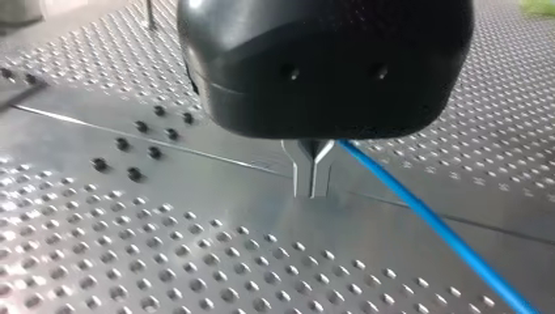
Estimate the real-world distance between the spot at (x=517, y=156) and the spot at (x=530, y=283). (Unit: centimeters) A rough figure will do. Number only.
16
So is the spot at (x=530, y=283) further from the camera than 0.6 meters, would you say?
nope
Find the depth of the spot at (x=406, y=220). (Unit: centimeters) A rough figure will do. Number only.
30
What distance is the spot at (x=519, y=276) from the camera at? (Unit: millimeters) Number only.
265
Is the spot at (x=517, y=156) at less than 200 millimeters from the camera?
nope
